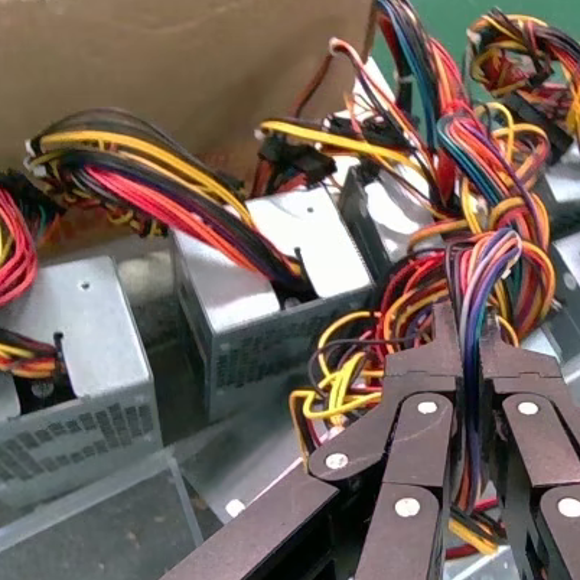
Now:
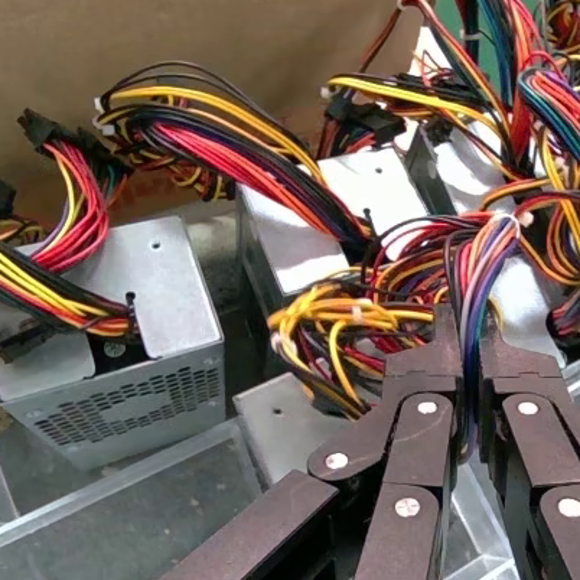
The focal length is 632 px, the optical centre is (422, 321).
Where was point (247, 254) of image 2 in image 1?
[181, 290]
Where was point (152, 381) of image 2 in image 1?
[81, 419]
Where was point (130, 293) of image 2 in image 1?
[58, 334]
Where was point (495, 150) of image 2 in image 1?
[422, 192]
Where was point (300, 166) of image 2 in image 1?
[229, 209]
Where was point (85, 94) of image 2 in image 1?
[16, 136]
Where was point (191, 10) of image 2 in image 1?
[124, 54]
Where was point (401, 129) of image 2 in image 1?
[332, 169]
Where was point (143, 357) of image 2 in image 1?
[70, 396]
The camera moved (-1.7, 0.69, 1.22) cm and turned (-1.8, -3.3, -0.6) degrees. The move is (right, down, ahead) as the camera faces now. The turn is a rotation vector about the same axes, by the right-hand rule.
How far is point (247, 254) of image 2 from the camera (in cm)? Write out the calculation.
Same point in image 1: (181, 290)
Lens distortion: small
Without the rotation = (181, 290) rotated by (1.8, 3.3, 0.6) degrees = (222, 269)
Disparity in x = 222 - 247 = -25 px
Pixels from centre = 222 - 422 = -200 px
Depth = (focal length * move right - pixels from centre * move ahead) / disparity = (632 * (-1.7) - (-200) * 1.22) / (-25) = (-1074.4 - (-244)) / (-25) = -830.4 / (-25) = 33.2 cm
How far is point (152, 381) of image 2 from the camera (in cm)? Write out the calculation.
Same point in image 1: (81, 419)
Lens distortion: small
Without the rotation = (81, 419) rotated by (1.8, 3.3, 0.6) degrees = (127, 393)
Disparity in x = 127 - 152 = -25 px
Pixels from centre = 127 - 422 = -295 px
Depth = (focal length * move right - pixels from centre * move ahead) / disparity = (632 * (-1.7) - (-295) * 1.22) / (-25) = (-1074.4 - (-359.9)) / (-25) = -714.5 / (-25) = 28.6 cm
